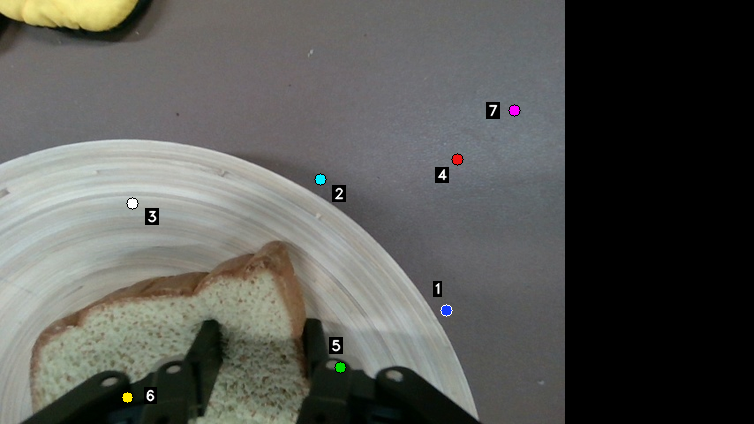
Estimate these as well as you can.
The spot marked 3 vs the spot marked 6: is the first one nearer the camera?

No

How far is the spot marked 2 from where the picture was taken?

About 6.8 inches

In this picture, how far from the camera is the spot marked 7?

About 6.3 inches

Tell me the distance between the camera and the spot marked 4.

About 6.4 inches

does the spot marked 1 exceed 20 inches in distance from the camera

No

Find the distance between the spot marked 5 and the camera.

About 4.5 inches

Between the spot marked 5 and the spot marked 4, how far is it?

About 4.4 inches

